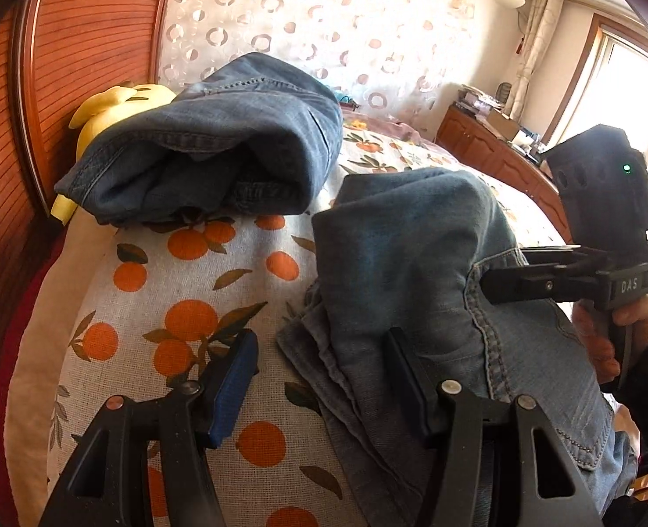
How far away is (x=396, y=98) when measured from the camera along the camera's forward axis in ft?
6.078

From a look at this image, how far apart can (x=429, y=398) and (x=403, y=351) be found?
0.029 metres

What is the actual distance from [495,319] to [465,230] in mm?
58

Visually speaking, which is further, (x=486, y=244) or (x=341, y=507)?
(x=486, y=244)

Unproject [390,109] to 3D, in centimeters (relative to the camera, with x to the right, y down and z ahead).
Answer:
(54.3, -125.7, 191.8)

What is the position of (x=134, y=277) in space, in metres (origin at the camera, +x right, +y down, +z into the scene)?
(-0.108, 0.007, 0.128)

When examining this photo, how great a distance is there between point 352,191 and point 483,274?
9.4cm

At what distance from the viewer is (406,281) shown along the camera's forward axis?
0.130 meters

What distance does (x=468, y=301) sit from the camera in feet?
0.442

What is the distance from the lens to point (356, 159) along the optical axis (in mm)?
296

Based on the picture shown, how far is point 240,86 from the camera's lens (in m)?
0.217

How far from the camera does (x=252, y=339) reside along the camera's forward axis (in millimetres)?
115

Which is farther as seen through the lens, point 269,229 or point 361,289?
point 269,229

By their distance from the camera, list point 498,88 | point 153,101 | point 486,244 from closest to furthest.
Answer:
point 486,244 → point 153,101 → point 498,88

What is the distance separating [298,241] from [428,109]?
235.9 centimetres

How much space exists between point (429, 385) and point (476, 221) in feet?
0.323

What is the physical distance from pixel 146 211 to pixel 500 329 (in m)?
0.217

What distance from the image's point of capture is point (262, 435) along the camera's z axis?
0.099m

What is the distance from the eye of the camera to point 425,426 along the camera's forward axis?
62 millimetres

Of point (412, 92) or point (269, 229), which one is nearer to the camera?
point (269, 229)

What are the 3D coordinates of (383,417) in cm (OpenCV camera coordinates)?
(2.7, 6.8, 10.6)

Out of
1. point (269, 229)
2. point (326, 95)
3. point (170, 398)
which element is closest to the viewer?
point (170, 398)

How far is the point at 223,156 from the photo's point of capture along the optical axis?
13.6 cm
